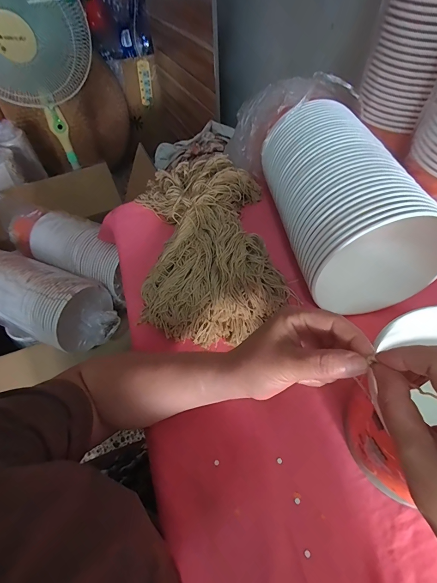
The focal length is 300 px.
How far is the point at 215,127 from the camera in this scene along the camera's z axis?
1.096m

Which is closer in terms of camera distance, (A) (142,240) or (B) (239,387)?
(B) (239,387)

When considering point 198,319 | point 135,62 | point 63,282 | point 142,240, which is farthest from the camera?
point 135,62

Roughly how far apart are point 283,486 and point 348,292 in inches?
10.38

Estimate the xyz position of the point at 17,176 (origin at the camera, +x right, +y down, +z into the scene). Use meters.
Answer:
(-1.025, -0.585, 1.522)

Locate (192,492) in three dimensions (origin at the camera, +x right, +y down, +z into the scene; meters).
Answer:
(-0.027, 0.209, 0.303)

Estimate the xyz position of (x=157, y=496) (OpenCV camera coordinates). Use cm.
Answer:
(-6.4, 21.3, 30.1)

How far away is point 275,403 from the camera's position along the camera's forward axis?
340mm

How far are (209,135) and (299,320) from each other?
100.6cm

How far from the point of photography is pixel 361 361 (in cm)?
20.0

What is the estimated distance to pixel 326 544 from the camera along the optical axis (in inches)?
10.65

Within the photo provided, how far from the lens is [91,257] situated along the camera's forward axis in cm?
73.5

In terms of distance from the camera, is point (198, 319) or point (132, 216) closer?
point (198, 319)

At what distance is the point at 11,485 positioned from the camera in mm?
190

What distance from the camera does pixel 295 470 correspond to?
30.8 cm

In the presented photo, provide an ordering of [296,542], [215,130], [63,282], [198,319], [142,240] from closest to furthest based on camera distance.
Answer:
[296,542] → [198,319] → [142,240] → [63,282] → [215,130]

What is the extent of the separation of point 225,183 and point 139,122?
6.163ft

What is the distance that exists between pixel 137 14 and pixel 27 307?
2.131m

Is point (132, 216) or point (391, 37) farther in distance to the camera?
point (132, 216)

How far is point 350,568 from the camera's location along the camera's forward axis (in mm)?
259

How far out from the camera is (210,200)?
1.603ft

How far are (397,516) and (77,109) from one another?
2.223m

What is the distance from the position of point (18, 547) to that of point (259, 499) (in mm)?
213
